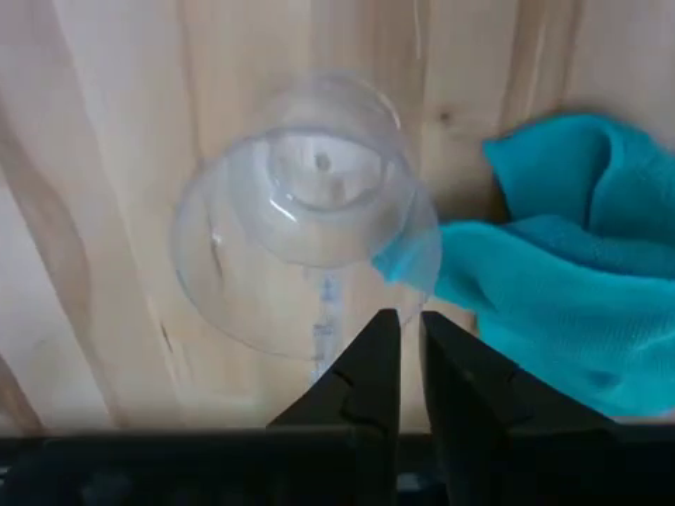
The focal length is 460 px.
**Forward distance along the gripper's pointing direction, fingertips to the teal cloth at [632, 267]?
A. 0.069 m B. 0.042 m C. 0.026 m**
A

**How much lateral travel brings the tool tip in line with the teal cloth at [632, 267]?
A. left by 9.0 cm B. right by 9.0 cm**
B

